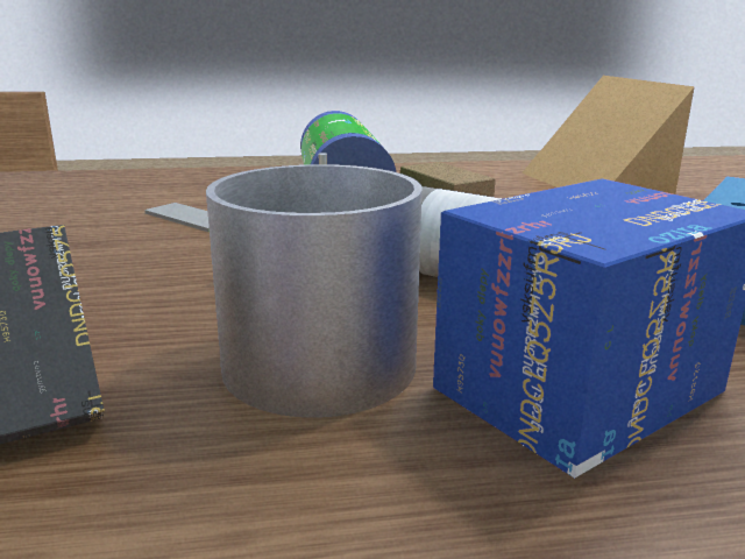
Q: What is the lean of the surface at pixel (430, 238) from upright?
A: 11°
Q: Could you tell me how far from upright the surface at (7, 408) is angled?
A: 39°
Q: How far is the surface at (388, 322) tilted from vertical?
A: 0°
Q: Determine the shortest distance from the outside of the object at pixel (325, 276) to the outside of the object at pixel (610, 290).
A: 1.0 cm
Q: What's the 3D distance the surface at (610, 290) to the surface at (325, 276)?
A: 9.3 cm
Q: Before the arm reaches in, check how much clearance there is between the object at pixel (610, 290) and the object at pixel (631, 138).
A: 25.5 cm
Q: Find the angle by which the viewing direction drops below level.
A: 21°
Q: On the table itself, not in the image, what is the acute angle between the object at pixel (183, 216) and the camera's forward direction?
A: 52°
